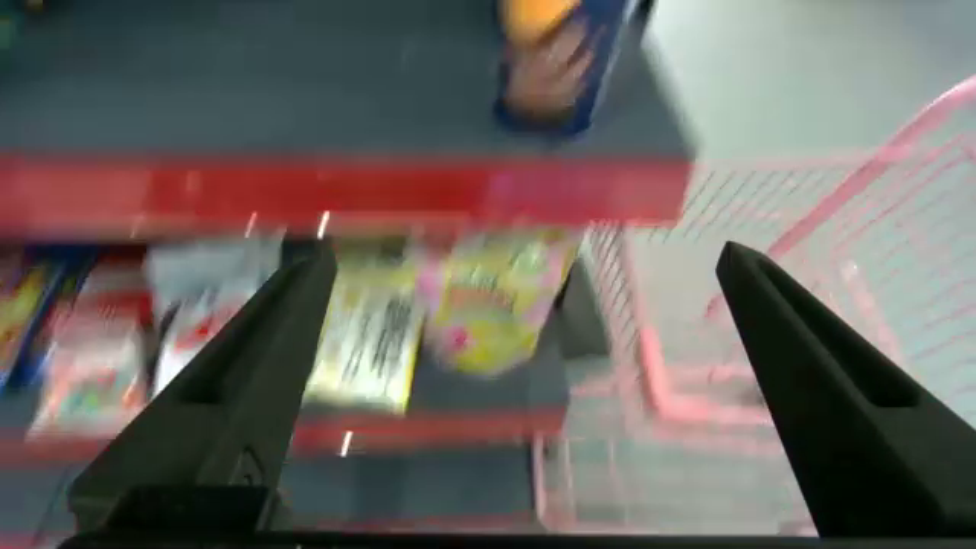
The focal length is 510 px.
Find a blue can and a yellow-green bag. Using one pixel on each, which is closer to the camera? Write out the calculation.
Blue can: at (565, 61), depth ≈ 25.7 cm
Yellow-green bag: at (488, 298), depth ≈ 57.9 cm
Compare the depths: 25.7 < 57.9
Closer: blue can
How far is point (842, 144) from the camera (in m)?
1.907
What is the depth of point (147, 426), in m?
0.072
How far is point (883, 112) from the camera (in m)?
2.029
